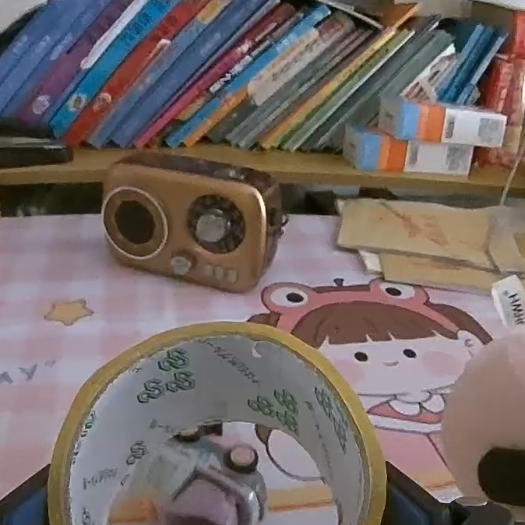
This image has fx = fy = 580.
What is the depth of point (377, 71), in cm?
58.7
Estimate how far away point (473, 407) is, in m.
0.188
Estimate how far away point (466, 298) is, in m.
0.453
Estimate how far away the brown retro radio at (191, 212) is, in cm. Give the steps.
Physical size ≈ 9.1 cm
Opposite edges: (176, 277), (205, 159)
Size in the image = √((205 − 176)² + (277 − 159)²) = 122 px
Distance from the camera = focal length × physical size / size in the image = 580 × 9.1 / 122 = 43.3 cm
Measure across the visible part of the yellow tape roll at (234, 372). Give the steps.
Physical size ≈ 7.3 cm
Opposite edges: (49, 476), (385, 476)
Size in the image = 385 − 49 = 336 px
